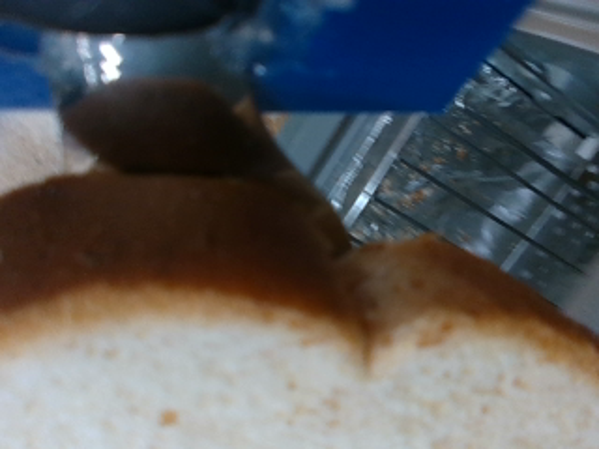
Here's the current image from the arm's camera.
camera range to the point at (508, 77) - 27.3 cm
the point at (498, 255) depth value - 31.0 cm
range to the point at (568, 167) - 29.6 cm
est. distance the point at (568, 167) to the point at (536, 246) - 4.4 cm
